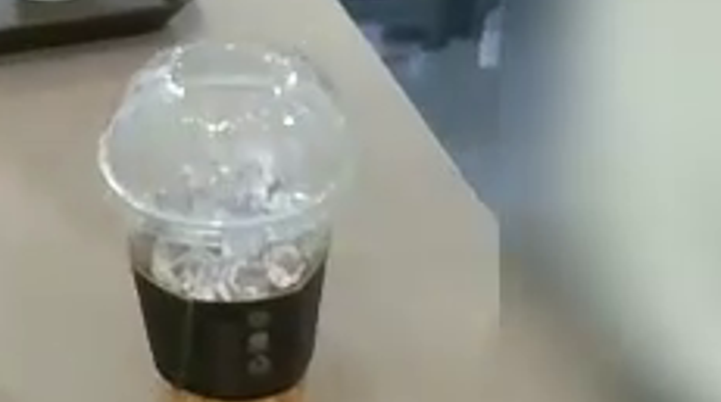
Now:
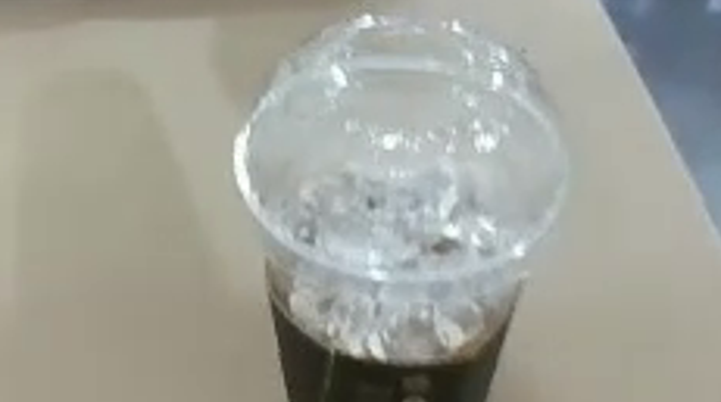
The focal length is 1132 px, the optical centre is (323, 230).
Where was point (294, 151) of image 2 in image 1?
[147, 145]
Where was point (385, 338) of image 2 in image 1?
[230, 284]
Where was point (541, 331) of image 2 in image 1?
[352, 307]
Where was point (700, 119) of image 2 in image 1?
[483, 169]
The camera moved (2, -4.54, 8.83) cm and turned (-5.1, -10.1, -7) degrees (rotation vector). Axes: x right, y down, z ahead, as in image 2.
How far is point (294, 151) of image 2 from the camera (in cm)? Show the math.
Same point in image 1: (147, 145)
Lens distortion: small
Corrected for the turn = (147, 145) rotated by (5.1, 10.1, 7) degrees = (365, 35)
Disparity in y = 35 - 151 = -116 px
Pixels from centre = 35 - 230 = -195 px
Depth = (focal length * move down - pixels from centre * move ahead) / disparity = (1132 * (-4.54) - (-195) * 8.83) / (-116) = (-5139.28 - (-1721.85)) / (-116) = -3417.43 / (-116) = 29.5 cm
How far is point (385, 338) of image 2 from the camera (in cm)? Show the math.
Same point in image 1: (230, 284)
Lens distortion: small
Corrected for the turn = (230, 284) rotated by (5.1, 10.1, 7) degrees = (430, 184)
Disparity in y = 184 - 338 = -154 px
Pixels from centre = 184 - 230 = -46 px
Depth = (focal length * move down - pixels from centre * move ahead) / disparity = (1132 * (-4.54) - (-46) * 8.83) / (-154) = (-5139.28 - (-406.18)) / (-154) = -4733.1 / (-154) = 30.7 cm
